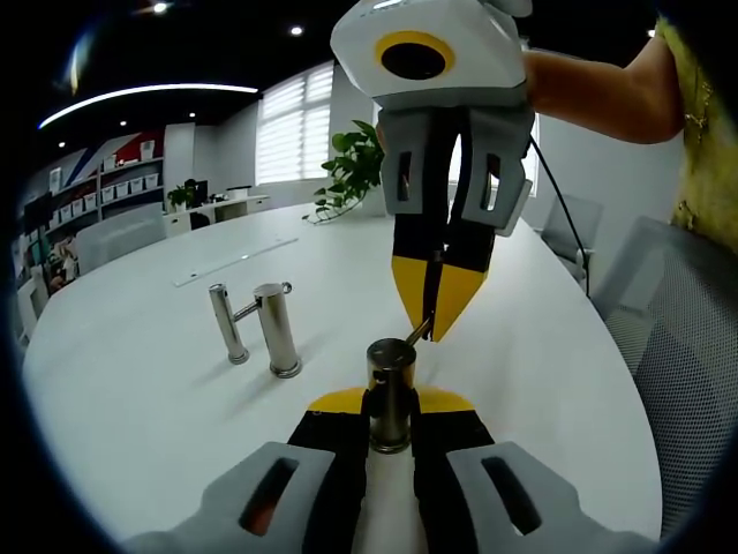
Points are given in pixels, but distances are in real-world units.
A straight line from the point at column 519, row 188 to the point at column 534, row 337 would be 16.8 cm long.
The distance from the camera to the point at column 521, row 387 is 14.6 cm.
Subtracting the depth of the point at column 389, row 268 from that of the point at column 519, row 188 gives -27.3 cm.
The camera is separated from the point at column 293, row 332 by 20.6 cm.
